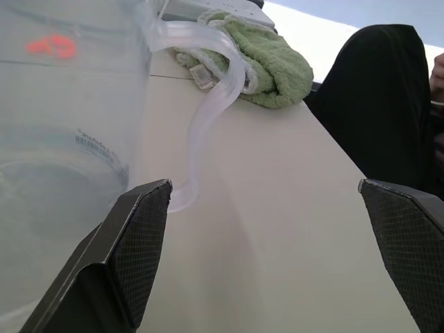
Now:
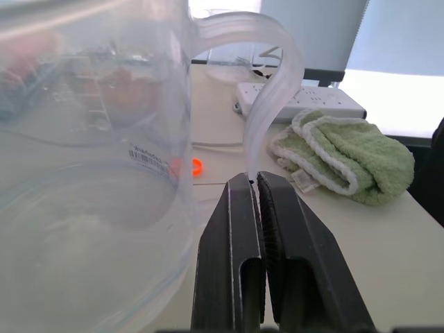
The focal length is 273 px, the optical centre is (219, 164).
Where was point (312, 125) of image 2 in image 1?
[219, 23]
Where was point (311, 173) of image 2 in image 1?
[211, 69]
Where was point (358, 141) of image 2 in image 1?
[264, 46]
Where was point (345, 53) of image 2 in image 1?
out of view
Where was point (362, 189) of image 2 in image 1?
[262, 91]
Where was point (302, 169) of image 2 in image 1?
[202, 65]
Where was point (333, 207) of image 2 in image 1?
[231, 105]
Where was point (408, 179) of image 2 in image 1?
[306, 88]
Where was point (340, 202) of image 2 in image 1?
[239, 102]
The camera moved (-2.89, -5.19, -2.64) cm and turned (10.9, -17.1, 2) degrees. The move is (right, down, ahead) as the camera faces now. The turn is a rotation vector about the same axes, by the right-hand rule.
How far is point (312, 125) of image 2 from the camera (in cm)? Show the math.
In image 1: (219, 23)
Lens distortion: small
With the camera's turn undone = (219, 23) rotated by (-10.9, 17.1, -2) degrees = (296, 78)
Parallax in y = 78 - 125 = -47 px
Pixels from centre = 78 - 164 = -86 px
Depth = (focal length · move down - pixels from centre · move ahead) / parallax = (273 · (-5.19) - (-86) · (-2.64)) / (-47) = (-1416.87 - 227.04) / (-47) = -1643.91 / (-47) = 35.0 cm
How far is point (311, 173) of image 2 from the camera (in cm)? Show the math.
In image 1: (211, 69)
Lens distortion: small
With the camera's turn undone = (211, 69) rotated by (-10.9, 17.1, -2) degrees = (291, 121)
Parallax in y = 121 - 173 = -52 px
Pixels from centre = 121 - 164 = -43 px
Depth = (focal length · move down - pixels from centre · move ahead) / parallax = (273 · (-5.19) - (-43) · (-2.64)) / (-52) = (-1416.87 - 113.52) / (-52) = -1530.39 / (-52) = 29.4 cm
